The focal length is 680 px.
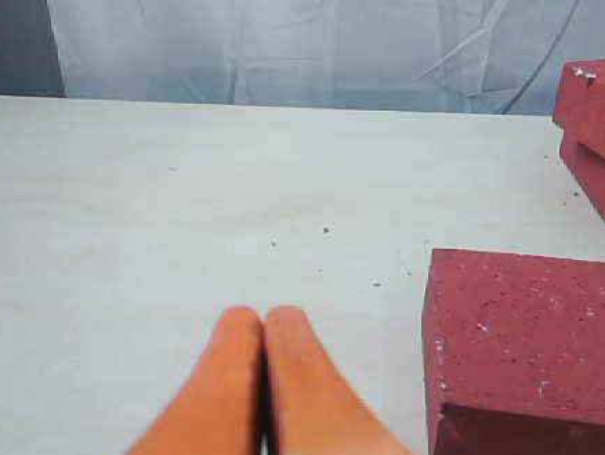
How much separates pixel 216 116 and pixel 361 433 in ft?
2.015

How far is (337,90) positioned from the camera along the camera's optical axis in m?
0.732

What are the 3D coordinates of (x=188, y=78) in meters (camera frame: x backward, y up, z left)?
(-0.730, 0.164, 0.125)

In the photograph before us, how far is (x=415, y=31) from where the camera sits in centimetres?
69.7

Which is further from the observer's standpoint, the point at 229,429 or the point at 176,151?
the point at 176,151

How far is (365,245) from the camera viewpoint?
484 millimetres

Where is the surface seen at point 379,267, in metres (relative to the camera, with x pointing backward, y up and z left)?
(-0.462, -0.026, -0.051)

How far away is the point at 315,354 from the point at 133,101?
2.120ft

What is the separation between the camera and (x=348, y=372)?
0.380m

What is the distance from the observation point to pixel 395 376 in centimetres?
37.8

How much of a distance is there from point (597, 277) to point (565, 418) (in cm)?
10.9

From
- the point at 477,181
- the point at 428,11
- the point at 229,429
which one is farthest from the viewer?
the point at 428,11

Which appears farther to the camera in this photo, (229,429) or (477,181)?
(477,181)

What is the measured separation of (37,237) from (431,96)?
0.442 m

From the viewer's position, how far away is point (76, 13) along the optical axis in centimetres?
69.7

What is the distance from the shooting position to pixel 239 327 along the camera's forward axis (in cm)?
10.7

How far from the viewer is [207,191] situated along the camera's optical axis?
0.543 m

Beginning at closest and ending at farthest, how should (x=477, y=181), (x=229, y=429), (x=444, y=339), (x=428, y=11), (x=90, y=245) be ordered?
(x=229, y=429), (x=444, y=339), (x=90, y=245), (x=477, y=181), (x=428, y=11)

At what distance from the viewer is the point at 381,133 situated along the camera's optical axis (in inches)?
25.54

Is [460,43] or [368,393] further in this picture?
[460,43]

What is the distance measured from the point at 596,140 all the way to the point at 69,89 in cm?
53.6

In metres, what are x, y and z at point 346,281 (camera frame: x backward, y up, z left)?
(-0.447, -0.035, -0.028)

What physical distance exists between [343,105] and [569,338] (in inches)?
17.82
